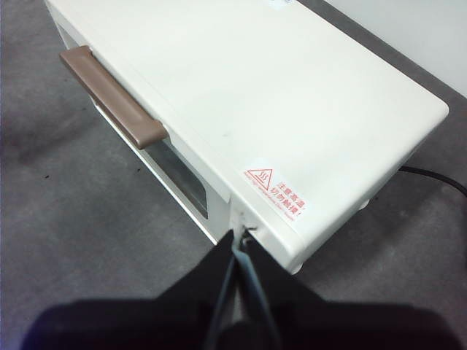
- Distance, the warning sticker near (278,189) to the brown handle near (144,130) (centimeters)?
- 11.7 centimeters
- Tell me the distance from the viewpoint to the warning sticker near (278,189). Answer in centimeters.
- 23.2 centimeters
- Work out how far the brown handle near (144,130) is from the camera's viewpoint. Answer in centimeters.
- 26.4 centimeters
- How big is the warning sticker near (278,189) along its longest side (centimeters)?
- 4.8 centimeters
